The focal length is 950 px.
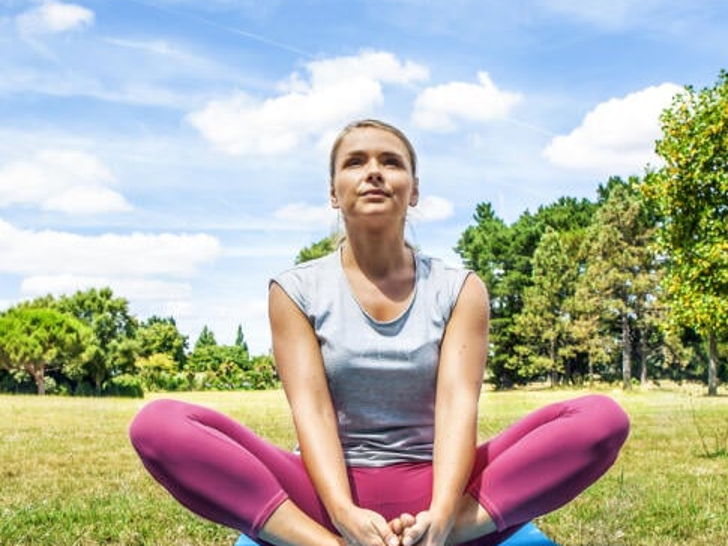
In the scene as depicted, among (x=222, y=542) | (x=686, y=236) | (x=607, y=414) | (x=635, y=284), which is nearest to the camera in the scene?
(x=607, y=414)

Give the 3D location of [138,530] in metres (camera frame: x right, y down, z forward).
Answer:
(-1.27, 1.45, 5.32)

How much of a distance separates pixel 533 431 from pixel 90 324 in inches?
1967

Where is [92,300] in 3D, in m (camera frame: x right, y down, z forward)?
(-14.82, 1.54, 52.22)

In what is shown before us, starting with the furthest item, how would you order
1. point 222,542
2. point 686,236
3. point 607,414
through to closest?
point 686,236 > point 222,542 > point 607,414

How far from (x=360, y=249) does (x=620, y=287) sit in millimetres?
41149

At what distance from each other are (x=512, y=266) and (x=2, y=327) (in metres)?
26.5

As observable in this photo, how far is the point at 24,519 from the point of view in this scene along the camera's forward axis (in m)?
5.63

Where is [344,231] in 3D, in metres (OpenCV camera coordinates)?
(-0.08, -0.17, 4.01)

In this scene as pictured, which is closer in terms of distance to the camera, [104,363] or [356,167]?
[356,167]

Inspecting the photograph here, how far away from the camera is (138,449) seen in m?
3.48

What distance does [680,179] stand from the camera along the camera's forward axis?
28.5 meters

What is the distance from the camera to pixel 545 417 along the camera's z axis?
365cm

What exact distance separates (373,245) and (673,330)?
1155 inches

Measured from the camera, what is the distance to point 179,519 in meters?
5.70

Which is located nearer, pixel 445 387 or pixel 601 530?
pixel 445 387

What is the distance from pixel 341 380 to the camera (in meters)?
3.68

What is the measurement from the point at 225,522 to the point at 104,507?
2.86 meters

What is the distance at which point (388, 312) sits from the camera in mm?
3736

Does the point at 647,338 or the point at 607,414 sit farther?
the point at 647,338

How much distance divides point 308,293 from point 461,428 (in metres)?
0.83

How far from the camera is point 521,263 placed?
5199 cm

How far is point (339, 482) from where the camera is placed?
3325 mm
